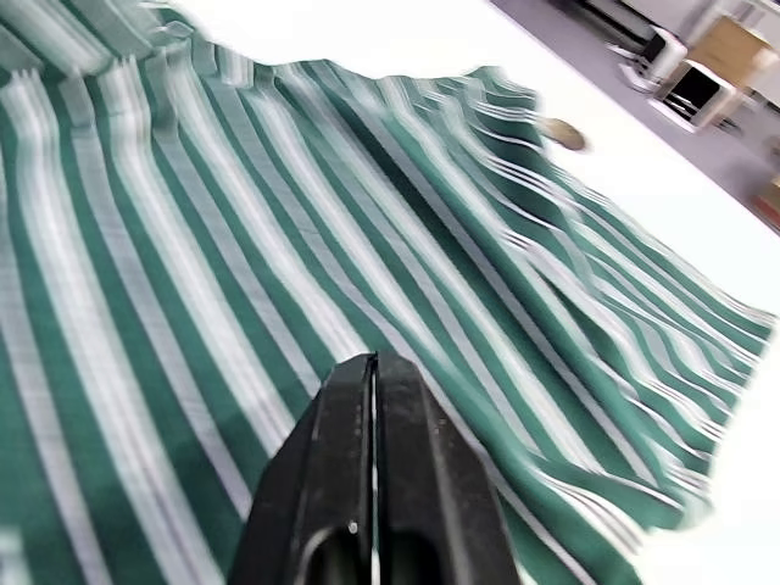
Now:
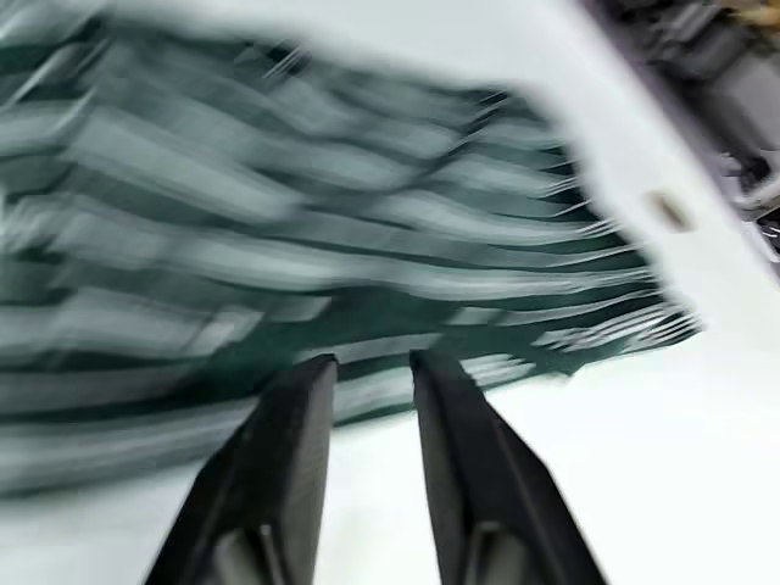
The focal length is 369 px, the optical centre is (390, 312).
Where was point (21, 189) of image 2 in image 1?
out of view
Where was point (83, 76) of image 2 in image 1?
out of view
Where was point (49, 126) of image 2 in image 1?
out of view
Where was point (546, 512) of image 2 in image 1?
on the gripper
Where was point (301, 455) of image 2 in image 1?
on the gripper
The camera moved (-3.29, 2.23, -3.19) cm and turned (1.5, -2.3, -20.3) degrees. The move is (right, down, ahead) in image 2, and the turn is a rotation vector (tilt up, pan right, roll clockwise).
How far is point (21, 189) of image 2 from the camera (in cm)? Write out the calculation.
Same point in image 1: out of view, so can't triangulate
Depth by eye ≈ 12.5 cm
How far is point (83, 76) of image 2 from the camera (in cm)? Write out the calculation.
Same point in image 1: out of view, so can't triangulate
Depth by eye ≈ 15.3 cm
